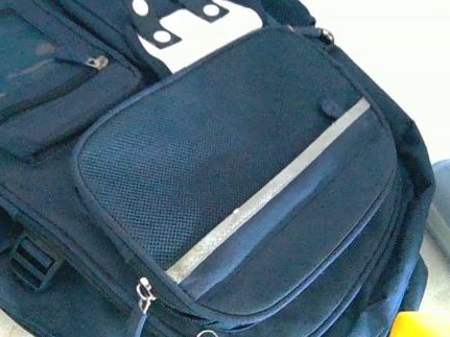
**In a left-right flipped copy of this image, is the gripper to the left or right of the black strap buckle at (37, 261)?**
Left.

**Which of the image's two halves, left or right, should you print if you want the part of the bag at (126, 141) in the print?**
Left.

